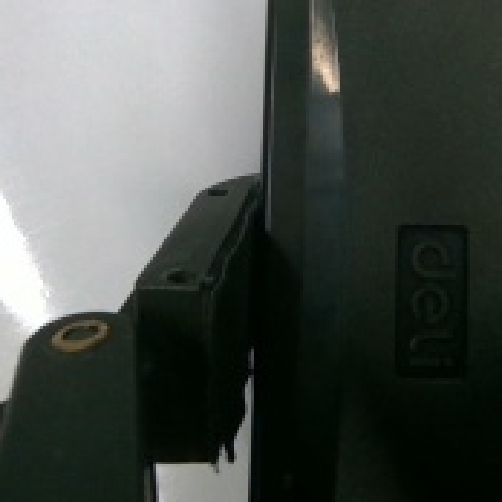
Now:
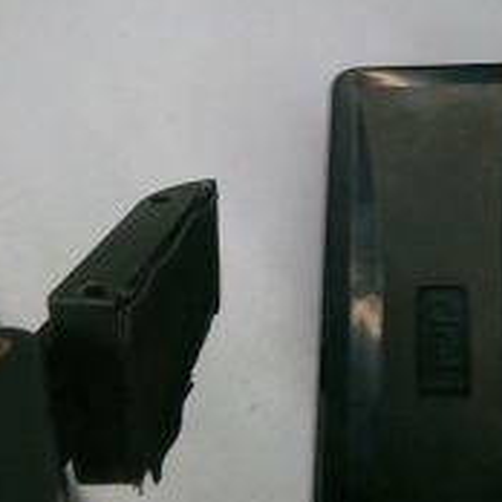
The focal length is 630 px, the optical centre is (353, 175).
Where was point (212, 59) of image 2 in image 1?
out of view
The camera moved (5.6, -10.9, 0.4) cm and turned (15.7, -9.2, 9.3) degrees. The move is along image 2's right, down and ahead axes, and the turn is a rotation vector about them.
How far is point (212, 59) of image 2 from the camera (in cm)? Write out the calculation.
Same point in image 1: out of view, so can't triangulate
Depth ≈ 18.6 cm
